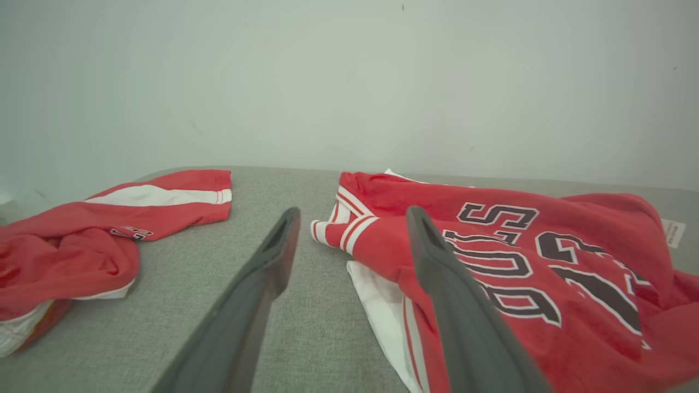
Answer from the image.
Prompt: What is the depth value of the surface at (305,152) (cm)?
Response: 57.7 cm

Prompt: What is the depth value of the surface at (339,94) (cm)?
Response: 51.7 cm

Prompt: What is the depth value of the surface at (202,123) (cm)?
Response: 54.7 cm

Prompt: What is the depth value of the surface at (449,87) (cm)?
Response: 50.9 cm

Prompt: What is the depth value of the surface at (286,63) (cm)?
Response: 49.2 cm

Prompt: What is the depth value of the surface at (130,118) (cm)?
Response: 54.2 cm

